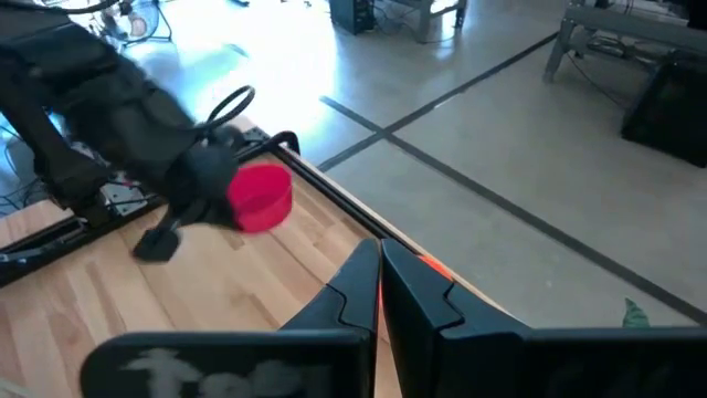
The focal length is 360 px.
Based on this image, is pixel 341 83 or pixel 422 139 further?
pixel 341 83

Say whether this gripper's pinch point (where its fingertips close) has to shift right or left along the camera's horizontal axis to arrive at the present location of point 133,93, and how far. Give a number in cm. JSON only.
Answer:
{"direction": "left", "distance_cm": 19.7}

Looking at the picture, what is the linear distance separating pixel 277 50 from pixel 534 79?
225.5 cm

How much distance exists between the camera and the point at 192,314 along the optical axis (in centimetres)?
56.4

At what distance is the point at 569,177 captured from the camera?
2055mm

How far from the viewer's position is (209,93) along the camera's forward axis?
282.1 centimetres

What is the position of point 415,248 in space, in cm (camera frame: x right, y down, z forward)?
(11.2, 9.1, 63.5)

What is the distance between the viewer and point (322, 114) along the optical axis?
256.2 cm

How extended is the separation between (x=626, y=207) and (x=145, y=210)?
2211 millimetres

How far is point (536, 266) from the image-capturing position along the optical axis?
5.350ft

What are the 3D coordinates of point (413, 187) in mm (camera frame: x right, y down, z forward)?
(343, -51, 2017)

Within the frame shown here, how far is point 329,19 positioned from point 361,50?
2.790 feet

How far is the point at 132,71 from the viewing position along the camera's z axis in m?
0.333

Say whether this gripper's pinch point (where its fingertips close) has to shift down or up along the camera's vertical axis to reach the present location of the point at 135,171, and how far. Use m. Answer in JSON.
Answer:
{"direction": "up", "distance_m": 0.042}

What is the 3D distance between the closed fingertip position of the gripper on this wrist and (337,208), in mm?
614

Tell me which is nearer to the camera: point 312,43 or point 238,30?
point 312,43

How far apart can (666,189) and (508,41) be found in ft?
6.644

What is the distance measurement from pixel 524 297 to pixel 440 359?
1.673 meters

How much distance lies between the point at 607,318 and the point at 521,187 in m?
0.786

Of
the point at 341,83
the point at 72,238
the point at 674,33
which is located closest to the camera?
the point at 72,238

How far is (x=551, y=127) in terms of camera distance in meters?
2.399

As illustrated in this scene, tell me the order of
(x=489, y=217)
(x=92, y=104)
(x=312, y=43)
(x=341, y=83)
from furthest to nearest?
1. (x=312, y=43)
2. (x=341, y=83)
3. (x=489, y=217)
4. (x=92, y=104)

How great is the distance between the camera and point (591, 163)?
2146 millimetres

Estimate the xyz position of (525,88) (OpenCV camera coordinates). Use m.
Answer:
(1.337, -0.830, 2.768)

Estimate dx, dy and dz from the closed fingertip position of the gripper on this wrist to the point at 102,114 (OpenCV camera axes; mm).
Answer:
(-218, -87, 187)

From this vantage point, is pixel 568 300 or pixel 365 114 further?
pixel 365 114

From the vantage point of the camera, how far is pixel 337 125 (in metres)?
2.467
